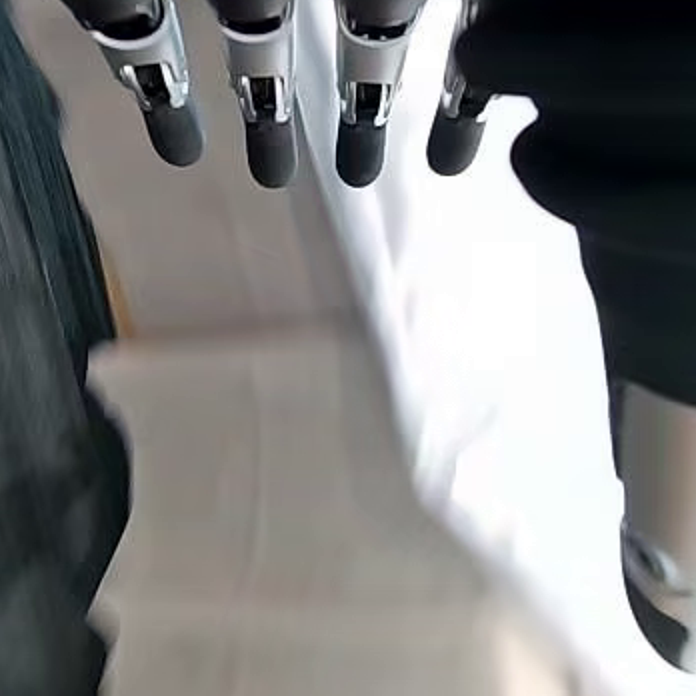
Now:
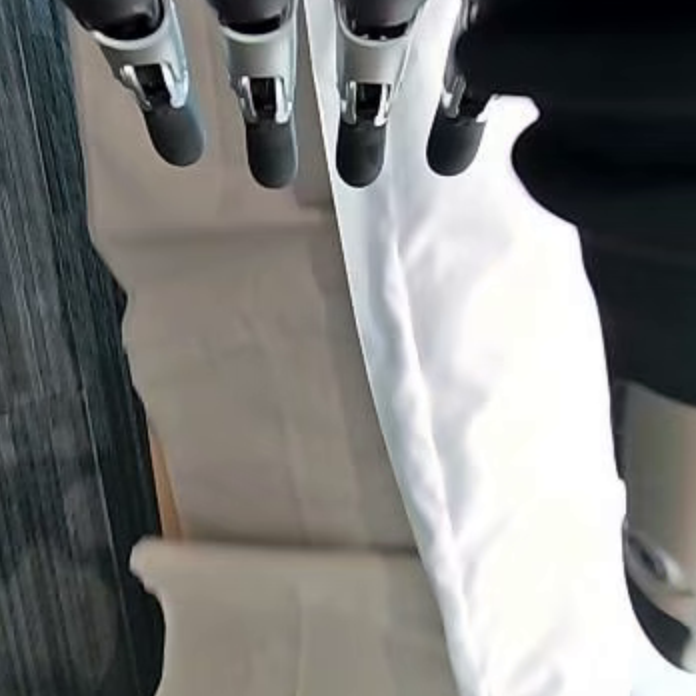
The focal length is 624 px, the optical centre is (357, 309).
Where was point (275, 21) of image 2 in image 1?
on the gripper
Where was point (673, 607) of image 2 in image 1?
on the gripper
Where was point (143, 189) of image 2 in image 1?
out of view
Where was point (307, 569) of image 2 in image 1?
[264, 352]
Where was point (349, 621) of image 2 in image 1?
[309, 398]
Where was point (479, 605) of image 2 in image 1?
[429, 341]
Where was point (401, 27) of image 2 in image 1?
on the gripper
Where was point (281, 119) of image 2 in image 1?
on the gripper
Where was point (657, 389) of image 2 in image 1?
on the gripper
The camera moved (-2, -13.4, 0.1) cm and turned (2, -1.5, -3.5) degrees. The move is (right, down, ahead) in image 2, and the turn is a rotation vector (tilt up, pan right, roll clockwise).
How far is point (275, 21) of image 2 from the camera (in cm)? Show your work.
Match in image 1: it moves with the camera, so can't triangulate
Depth ≈ 13.7 cm
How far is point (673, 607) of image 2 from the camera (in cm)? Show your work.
Match in image 1: it moves with the camera, so can't triangulate
Depth ≈ 7.8 cm
